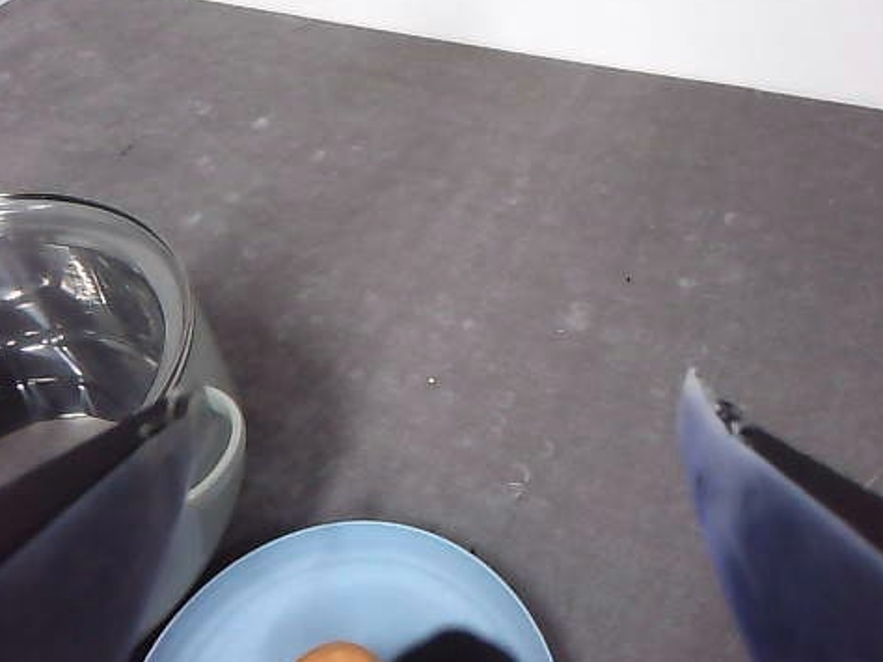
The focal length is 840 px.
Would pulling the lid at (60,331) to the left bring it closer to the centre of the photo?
No

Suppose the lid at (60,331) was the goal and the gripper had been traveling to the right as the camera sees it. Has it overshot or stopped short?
Overshot

